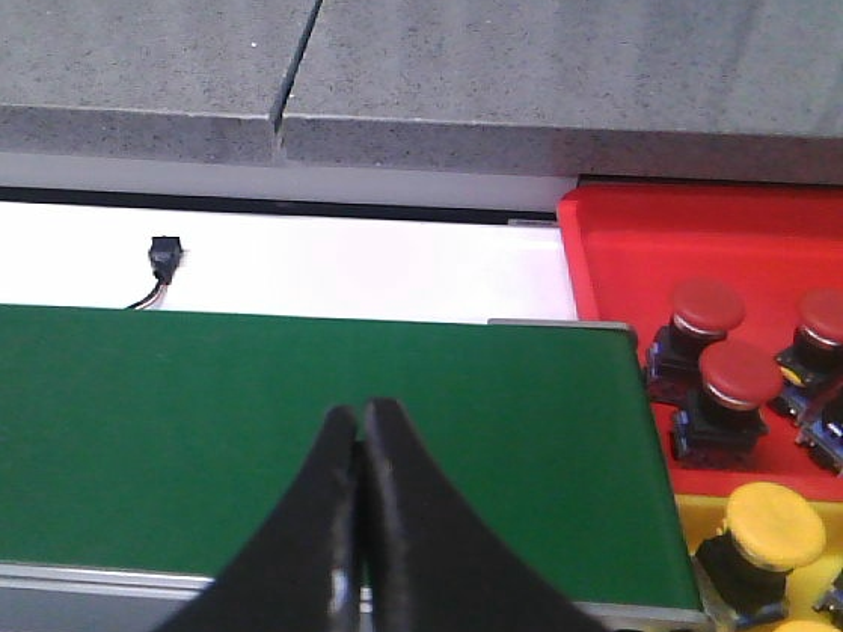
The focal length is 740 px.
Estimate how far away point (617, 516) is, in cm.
31.0
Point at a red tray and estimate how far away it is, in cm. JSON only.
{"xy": [637, 239], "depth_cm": 53.4}
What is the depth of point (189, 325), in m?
0.396
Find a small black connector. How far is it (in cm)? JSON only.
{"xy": [165, 252], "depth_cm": 52.5}
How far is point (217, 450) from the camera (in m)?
0.339
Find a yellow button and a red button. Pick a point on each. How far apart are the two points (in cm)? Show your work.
Yellow button: at (777, 531), depth ≈ 29.5 cm
Red button: at (744, 377), depth ≈ 35.0 cm
Gap in the image plane ≈ 5.4 cm
Depth gap = 35.0 - 29.5 = 5.5 cm
Total distance = √(gap in the image plane² + depth gap²) = √(5.4² + 5.5²) = 7.7 cm
